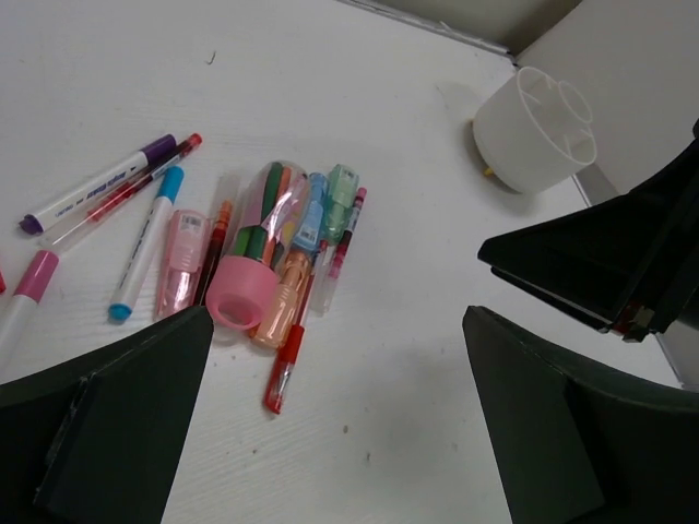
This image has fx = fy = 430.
Horizontally in the photo, is the path from the pale green corrector at (342,188) to the purple cap at (98,188) to the right or to the left?
Left.

Is the pink cap at (253,262) narrow enough to go between the gripper's fingers at their full opening of 2 centimetres?
No.

To get to the orange translucent highlighter at (286,300), does the purple cap at (98,188) need to travel up or down in the frame?
Down.

Seen in the photo, is the pink cap at (253,262) positioned left or right of the purple cap at (98,188)?
Right.

To reach the purple cap at (98,188), which way would the orange translucent highlighter at (286,300) need to slide across the image, right or left?
Left.

What horizontal direction, left or right, takes the pale blue corrector at (314,218) to the purple cap at (98,188) in this picture?
Left.

I need the image direction: is the pale blue corrector at (314,218) up or down from the orange translucent highlighter at (286,300) in this shot?
Up.

quick one: does the red pen at (286,366) move right or left to get to the purple cap at (98,188)?
Left.

